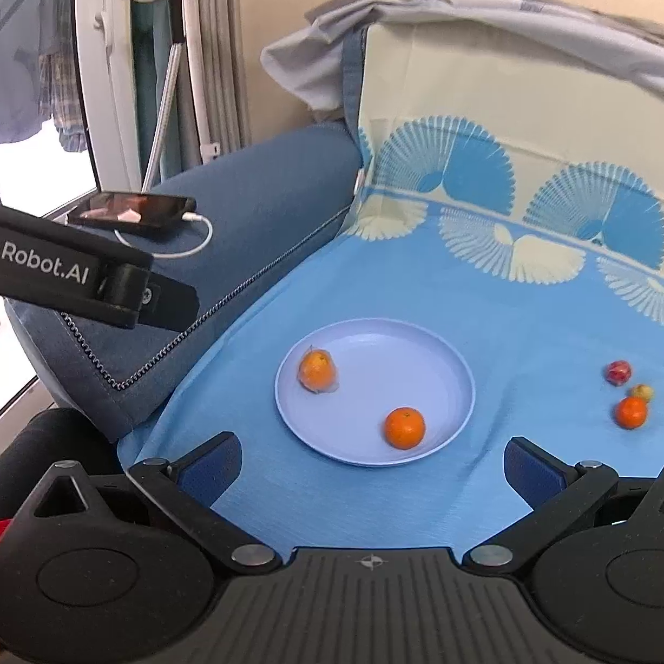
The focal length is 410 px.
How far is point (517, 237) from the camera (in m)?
0.69
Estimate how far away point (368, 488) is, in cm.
33.8
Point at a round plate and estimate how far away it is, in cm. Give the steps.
Location: (452, 374)
Edges: (275, 392), (474, 392)
Size in the image = 474 - 275 = 199 px
Actual size ≈ 20.1 cm
Depth = focal length × actual size / size in the image = 410 × 20.1 / 199 = 41.4 cm
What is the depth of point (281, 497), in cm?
33.0
